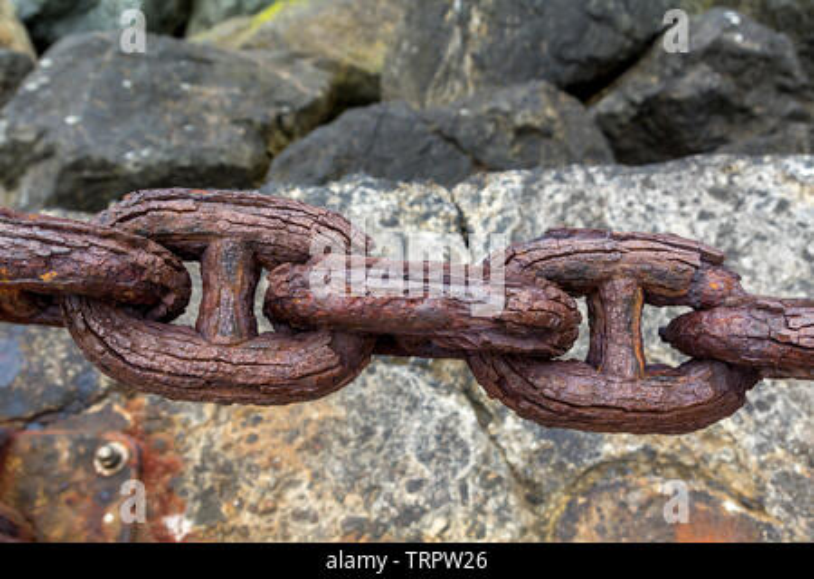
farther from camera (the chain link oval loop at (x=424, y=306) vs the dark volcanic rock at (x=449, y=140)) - The dark volcanic rock
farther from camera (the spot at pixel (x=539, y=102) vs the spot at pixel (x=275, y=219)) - The spot at pixel (x=539, y=102)
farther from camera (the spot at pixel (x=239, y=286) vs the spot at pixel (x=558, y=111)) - The spot at pixel (x=558, y=111)
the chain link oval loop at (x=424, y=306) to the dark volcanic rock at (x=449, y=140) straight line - 0.76 m
